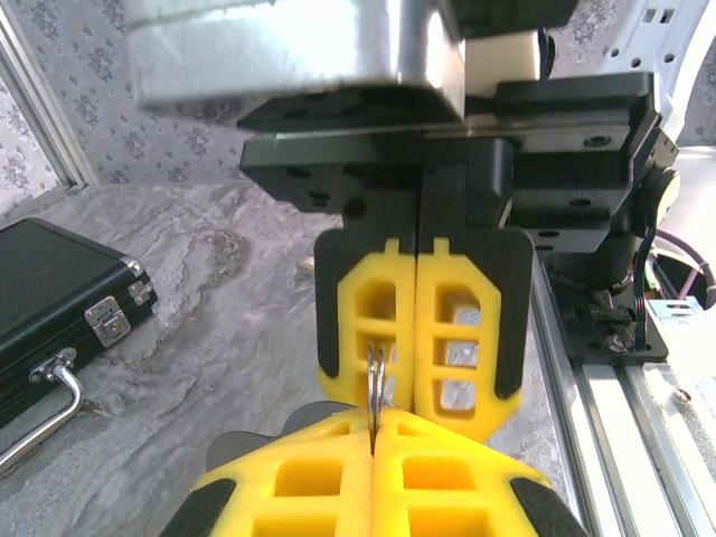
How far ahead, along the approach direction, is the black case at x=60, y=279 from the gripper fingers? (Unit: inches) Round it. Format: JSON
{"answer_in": 10}
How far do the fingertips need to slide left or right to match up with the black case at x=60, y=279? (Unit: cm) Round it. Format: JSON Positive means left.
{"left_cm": 26}
